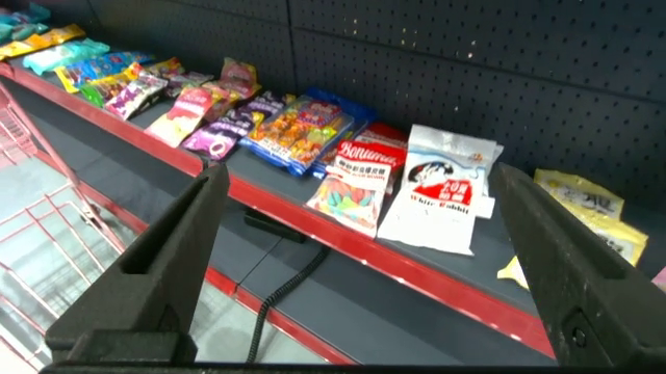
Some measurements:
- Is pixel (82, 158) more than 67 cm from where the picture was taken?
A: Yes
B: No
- A
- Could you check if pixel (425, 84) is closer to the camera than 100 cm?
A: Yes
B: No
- A
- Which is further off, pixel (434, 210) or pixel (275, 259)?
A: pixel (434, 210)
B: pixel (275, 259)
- B
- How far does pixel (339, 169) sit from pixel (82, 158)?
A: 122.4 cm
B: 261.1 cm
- A
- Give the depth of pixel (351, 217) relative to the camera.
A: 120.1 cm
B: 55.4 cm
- B
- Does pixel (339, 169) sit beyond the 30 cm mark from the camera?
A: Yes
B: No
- A
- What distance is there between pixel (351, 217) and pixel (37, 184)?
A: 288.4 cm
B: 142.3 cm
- B
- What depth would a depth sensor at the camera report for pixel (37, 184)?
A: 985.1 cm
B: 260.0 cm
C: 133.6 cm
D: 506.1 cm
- C
